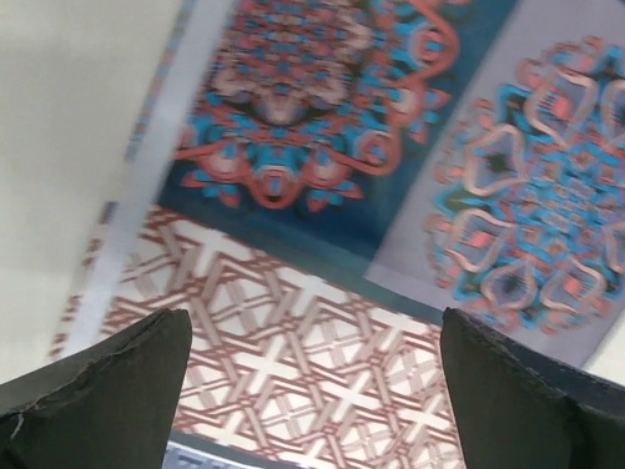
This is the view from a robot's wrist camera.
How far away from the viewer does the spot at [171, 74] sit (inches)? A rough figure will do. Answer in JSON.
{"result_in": 6}

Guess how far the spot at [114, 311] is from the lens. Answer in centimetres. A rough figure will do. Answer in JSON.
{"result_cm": 16}

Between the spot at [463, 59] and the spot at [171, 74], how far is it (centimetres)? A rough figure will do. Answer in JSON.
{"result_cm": 9}

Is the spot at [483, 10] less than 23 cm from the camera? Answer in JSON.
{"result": true}

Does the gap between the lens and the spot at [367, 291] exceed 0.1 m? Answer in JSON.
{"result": true}

